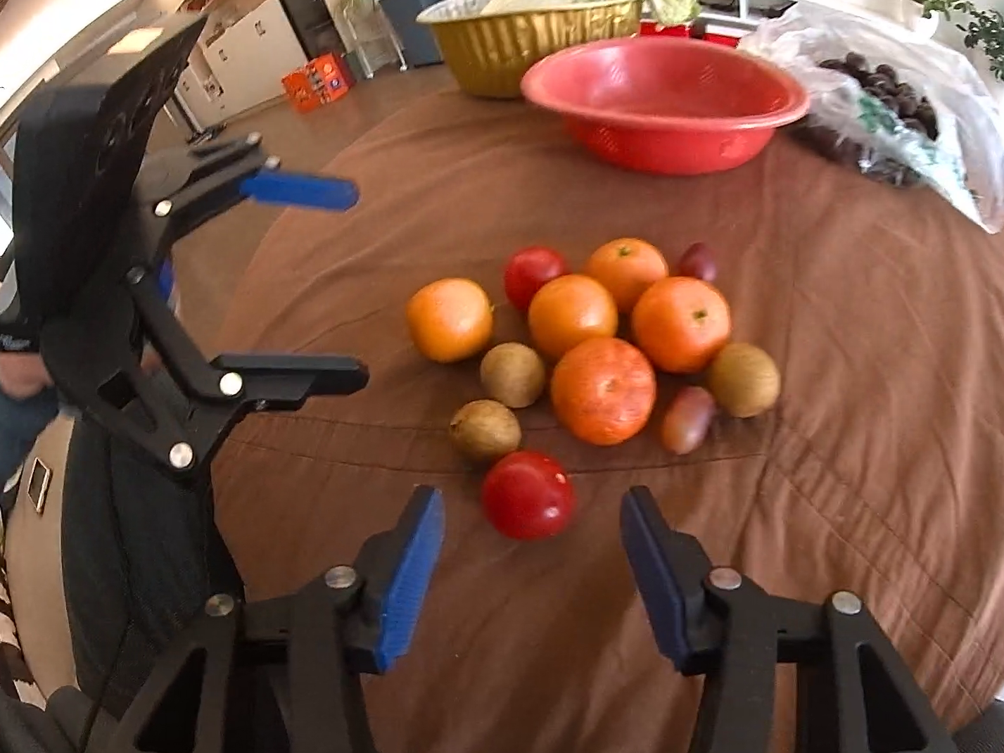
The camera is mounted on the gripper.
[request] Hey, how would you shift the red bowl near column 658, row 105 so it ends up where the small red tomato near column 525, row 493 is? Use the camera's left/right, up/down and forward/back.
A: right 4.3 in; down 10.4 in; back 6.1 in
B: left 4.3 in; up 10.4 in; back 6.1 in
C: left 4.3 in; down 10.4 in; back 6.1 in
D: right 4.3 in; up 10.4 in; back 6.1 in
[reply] C
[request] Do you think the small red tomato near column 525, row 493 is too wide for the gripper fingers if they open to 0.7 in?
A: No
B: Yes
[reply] B
